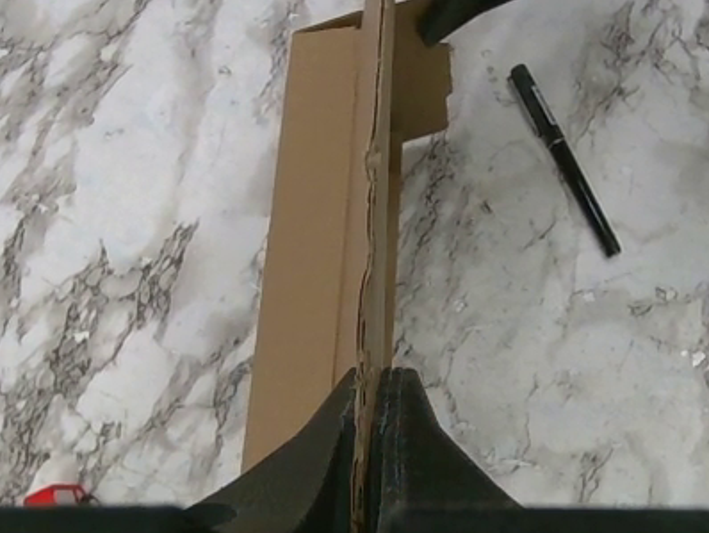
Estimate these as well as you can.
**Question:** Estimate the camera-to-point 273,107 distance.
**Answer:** 444 mm

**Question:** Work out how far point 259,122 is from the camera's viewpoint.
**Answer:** 442 mm

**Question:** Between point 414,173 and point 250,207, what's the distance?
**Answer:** 100 mm

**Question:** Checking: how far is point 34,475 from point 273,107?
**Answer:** 252 mm

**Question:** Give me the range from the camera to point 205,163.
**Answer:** 437 mm

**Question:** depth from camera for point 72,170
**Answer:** 446 mm

